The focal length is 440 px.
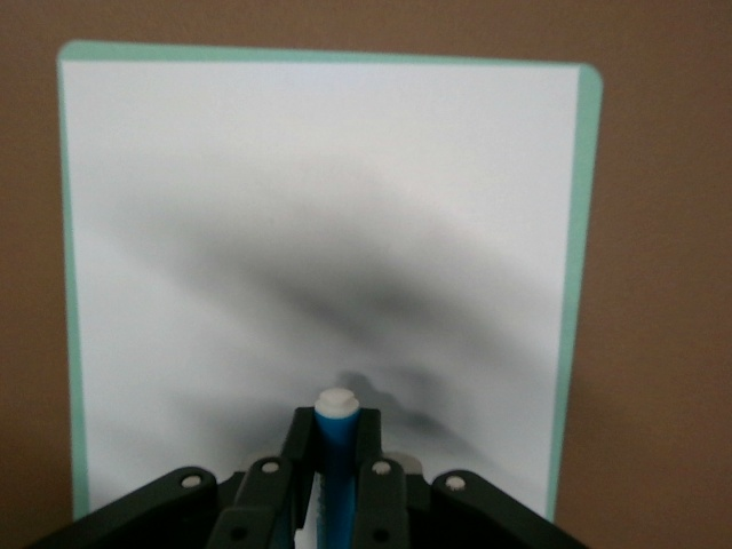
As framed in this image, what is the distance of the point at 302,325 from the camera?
19.2 centimetres

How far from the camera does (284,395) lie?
0.642ft

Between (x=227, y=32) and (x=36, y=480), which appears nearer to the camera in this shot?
(x=227, y=32)

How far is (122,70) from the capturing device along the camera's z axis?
0.18 meters

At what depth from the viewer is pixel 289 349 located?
193 millimetres

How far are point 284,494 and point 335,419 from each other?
0.132 feet

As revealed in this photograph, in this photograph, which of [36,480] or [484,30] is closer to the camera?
[484,30]

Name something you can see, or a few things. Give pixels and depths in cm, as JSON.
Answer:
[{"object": "marker", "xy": [334, 439], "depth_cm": 14.7}]

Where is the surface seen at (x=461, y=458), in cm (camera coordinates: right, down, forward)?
(4.2, 8.1, 19.7)

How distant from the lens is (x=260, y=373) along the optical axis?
195 mm

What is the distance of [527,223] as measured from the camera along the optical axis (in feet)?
0.60

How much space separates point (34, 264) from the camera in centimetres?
19.3

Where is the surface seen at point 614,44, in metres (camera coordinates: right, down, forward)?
(0.099, -0.094, 0.177)

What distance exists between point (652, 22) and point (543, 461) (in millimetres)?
189

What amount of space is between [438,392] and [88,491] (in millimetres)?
169

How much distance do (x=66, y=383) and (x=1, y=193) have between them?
0.09 m

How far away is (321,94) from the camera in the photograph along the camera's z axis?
0.592ft
